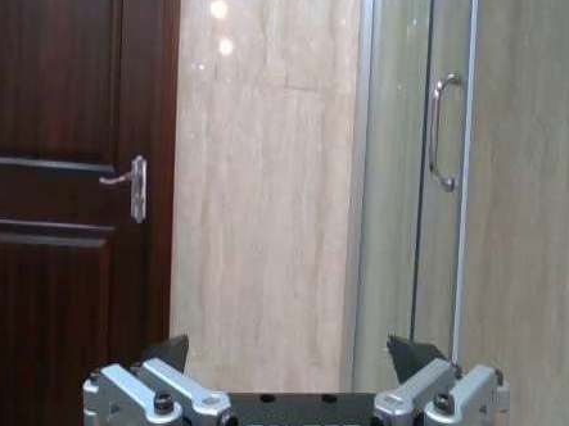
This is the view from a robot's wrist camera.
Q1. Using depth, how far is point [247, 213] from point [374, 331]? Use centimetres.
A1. ~44 cm

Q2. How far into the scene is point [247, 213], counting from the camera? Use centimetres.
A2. ~117 cm

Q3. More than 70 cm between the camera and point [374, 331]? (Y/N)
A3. Y

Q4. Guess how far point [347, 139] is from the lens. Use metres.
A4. ~1.20 m

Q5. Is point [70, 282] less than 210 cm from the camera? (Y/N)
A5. Y

